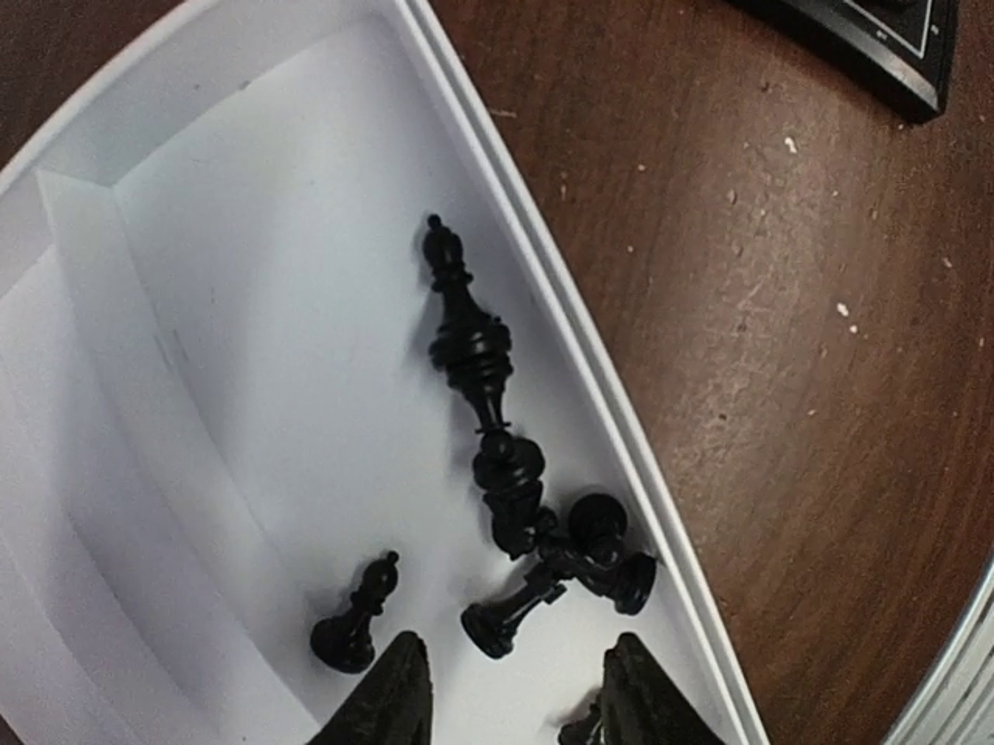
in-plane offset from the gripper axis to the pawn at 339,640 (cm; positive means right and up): (-4.9, -3.0)
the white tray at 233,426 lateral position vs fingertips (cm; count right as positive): -7.9
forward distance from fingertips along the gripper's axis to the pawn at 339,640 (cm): 2.4
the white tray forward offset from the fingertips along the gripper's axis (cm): 5.3
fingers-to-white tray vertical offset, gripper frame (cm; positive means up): 2.2
